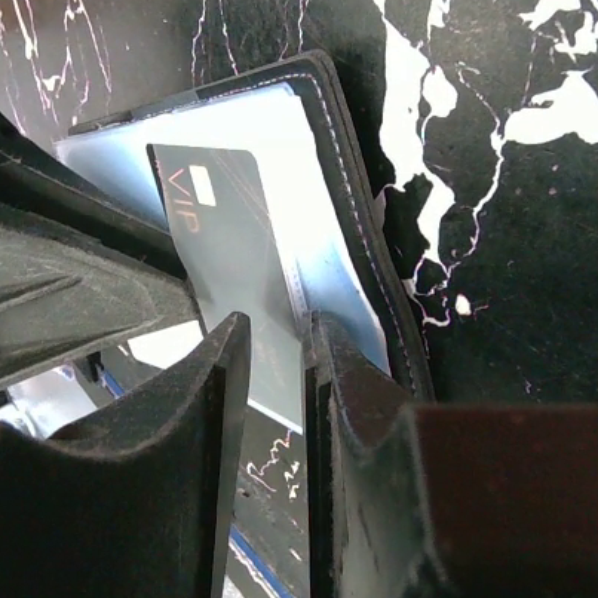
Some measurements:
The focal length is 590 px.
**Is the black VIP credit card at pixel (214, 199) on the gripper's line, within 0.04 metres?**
yes

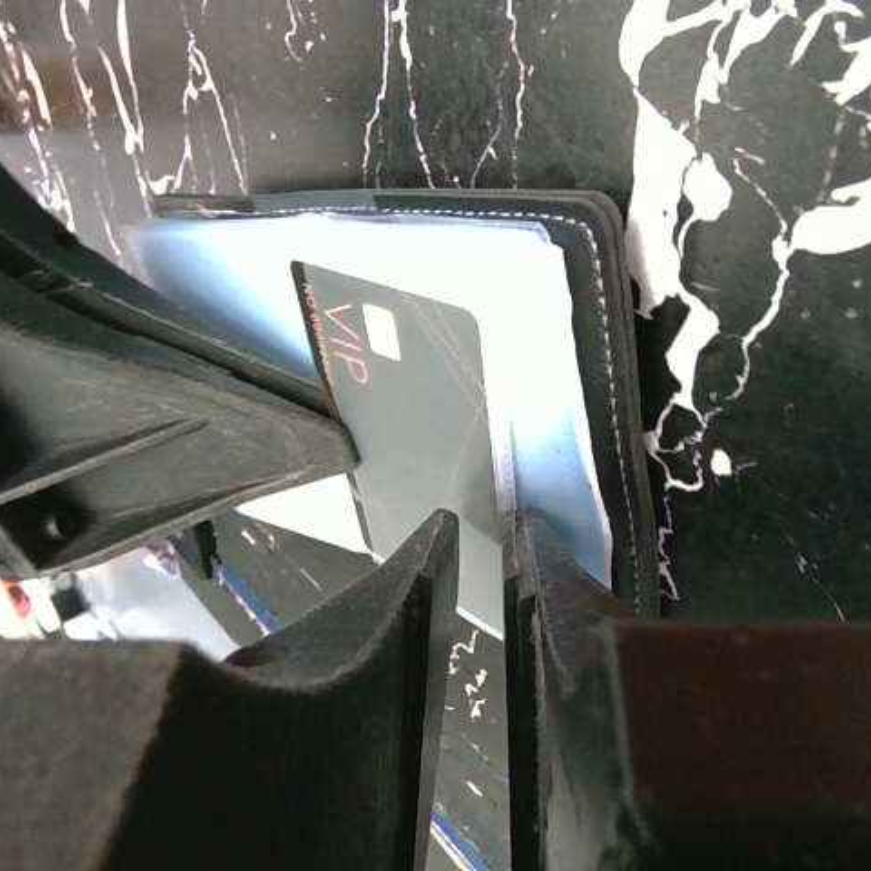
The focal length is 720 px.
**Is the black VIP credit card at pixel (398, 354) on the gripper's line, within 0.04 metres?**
yes

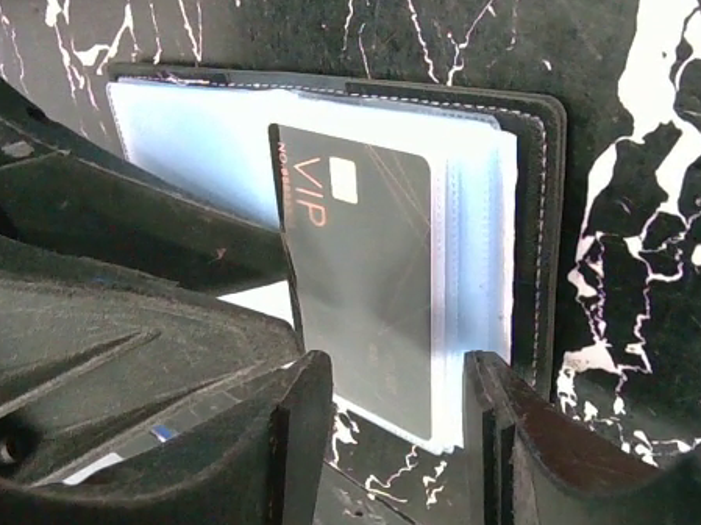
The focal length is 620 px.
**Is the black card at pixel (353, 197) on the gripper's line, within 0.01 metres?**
no

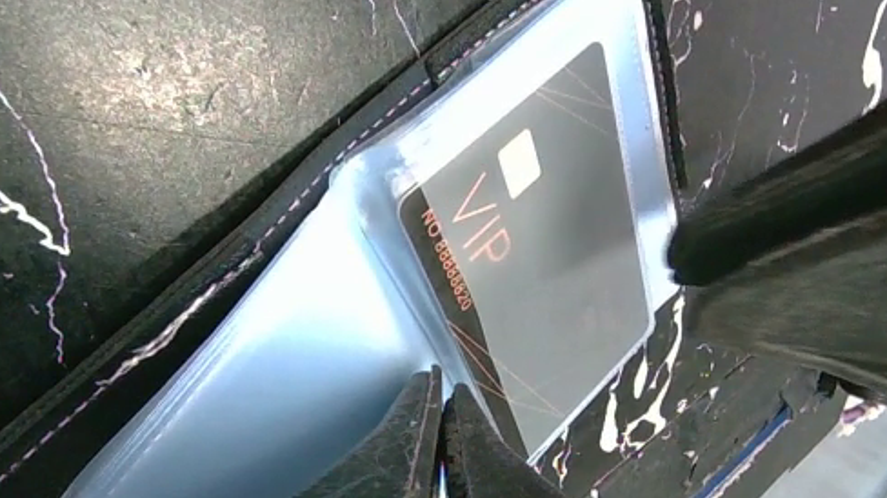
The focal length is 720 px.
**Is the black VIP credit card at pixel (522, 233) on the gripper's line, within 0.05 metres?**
yes

